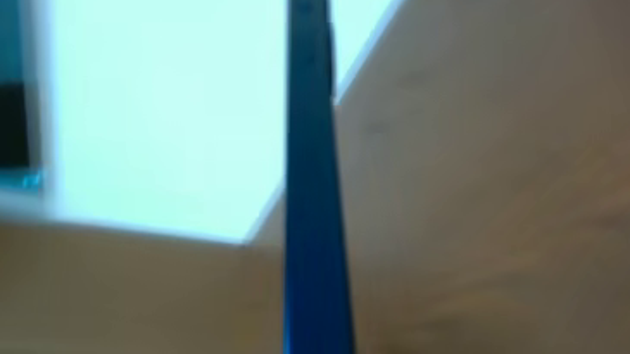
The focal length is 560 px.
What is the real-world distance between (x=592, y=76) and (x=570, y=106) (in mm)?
21

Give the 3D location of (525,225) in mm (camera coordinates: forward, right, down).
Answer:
(361, 136, 32)

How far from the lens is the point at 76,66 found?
675 mm

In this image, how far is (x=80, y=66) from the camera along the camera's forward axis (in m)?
0.675

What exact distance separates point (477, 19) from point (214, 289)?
2.336 ft

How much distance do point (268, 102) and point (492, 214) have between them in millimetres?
399

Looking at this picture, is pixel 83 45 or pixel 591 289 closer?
pixel 591 289

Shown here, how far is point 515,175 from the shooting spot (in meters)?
0.380

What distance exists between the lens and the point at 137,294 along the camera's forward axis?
939 mm

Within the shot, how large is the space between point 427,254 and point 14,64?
1.956 feet

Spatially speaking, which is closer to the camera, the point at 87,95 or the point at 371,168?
the point at 371,168

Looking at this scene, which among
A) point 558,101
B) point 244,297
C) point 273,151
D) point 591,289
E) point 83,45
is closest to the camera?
point 591,289

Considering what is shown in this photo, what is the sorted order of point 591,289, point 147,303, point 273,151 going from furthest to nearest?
point 147,303 > point 273,151 > point 591,289

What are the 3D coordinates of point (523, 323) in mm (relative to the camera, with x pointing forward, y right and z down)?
(345, 131, 92)

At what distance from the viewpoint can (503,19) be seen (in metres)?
0.427

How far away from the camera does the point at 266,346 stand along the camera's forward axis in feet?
2.754

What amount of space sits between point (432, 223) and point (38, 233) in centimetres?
72.4

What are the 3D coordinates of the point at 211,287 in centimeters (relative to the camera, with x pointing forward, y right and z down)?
(100.6, -18.9, 20.2)

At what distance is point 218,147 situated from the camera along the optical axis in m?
0.808

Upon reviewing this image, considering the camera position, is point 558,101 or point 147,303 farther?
point 147,303

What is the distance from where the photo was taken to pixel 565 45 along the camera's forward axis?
360mm

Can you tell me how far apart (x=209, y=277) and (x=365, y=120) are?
1.687 feet

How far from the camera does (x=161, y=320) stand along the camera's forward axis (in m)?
0.934
